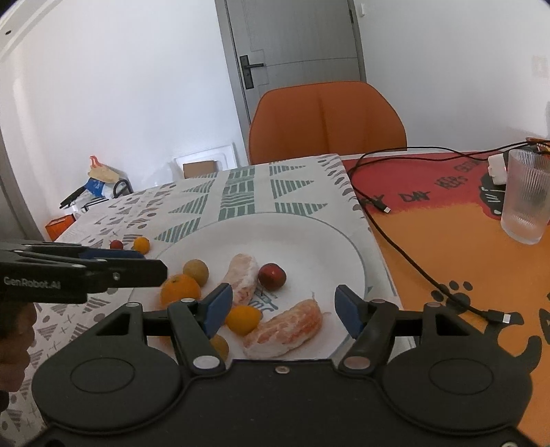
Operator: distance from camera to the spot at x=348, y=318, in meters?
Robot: Depth: 0.104 meters.
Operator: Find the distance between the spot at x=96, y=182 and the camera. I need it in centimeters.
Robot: 159.2 centimeters from the camera.
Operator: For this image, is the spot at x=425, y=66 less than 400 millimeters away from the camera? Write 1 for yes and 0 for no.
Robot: 0
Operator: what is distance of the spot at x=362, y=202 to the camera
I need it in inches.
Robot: It's about 14.1 inches away.
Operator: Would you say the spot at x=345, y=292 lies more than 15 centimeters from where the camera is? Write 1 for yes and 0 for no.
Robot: 0
